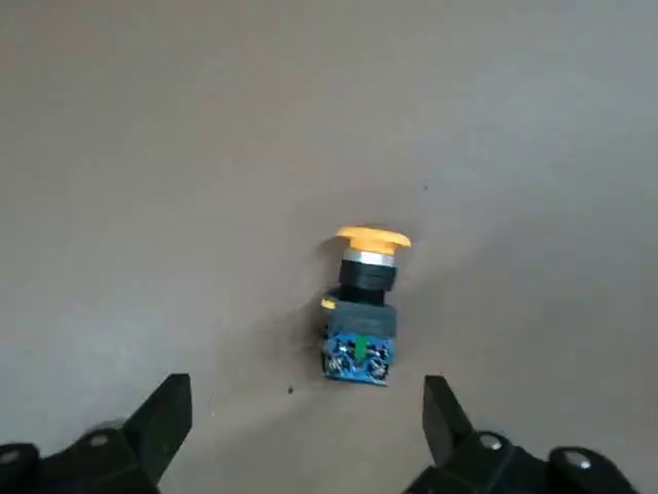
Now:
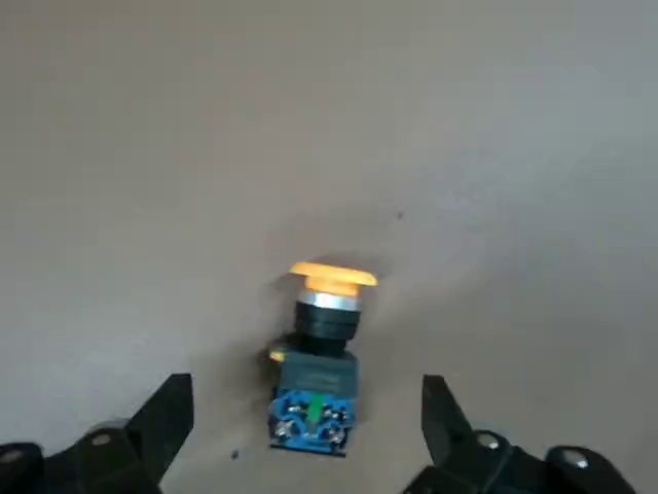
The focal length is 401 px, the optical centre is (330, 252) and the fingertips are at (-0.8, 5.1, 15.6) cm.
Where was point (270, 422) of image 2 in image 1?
[323, 359]
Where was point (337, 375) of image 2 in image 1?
[378, 320]
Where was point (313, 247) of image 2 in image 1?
[352, 214]
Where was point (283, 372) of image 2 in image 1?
[333, 317]
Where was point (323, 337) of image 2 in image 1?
[366, 288]
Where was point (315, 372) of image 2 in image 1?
[359, 317]
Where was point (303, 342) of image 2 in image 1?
[349, 293]
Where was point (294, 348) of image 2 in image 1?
[342, 298]
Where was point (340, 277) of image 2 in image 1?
[380, 238]
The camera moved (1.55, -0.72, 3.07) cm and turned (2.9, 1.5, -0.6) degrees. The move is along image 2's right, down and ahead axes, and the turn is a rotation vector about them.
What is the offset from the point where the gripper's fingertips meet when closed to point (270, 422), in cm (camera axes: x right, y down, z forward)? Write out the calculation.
Match in image 1: (323, 359)
Lens distortion: small
With the camera's turn undone = (323, 359) rotated by (-2.9, -1.5, 0.6) degrees = (311, 381)
Shift in x = 311 − 270 = 41 px
Pixels from centre = 311 − 330 = -19 px
Depth = (focal length × move right − pixels from centre × move ahead) / shift = (401 × 1.55 − (-19) × 3.07) / 41 = (621.55 − (-58.33)) / 41 = 679.88 / 41 = 16.6 cm
Right of the camera = (x − centre x) × depth / focal length = (270 − 330) × 16.6 / 401 = -2.5 cm
Down from the camera = (y − centre y) × depth / focal length = (422 − 252) × 16.6 / 401 = 7.0 cm
Offset = (right, down, depth) − fingertips = (-2.5, 7.0, 16.6) − (-0.8, 5.1, 15.6) = (-1.7, 1.9, 1.0) cm
Between the fingers? no
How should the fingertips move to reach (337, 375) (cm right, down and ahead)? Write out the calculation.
Match in image 1: (378, 320)
Lens distortion: small
With the camera's turn undone = (378, 320) rotated by (-2.9, -1.5, 0.6) degrees = (367, 341)
Shift in y = 341 − 375 = -34 px
Pixels from centre = 341 − 252 = 89 px
Depth = (focal length × move down − pixels from centre × move ahead) / shift = (401 × (-0.72) − 89 × 3.07) / (-34) = (-288.72 − 273.23) / (-34) = -561.95 / (-34) = 16.5 cm
Right of the camera = (x − centre x) × depth / focal length = (337 − 330) × 16.5 / 401 = 0.3 cm
Down from the camera = (y − centre y) × depth / focal length = (375 − 252) × 16.5 / 401 = 5.1 cm
Offset = (right, down, depth) − fingertips = (0.3, 5.1, 16.5) − (-0.8, 5.1, 15.6) = (1.1, 0.0, 0.9) cm
Between the fingers? maybe
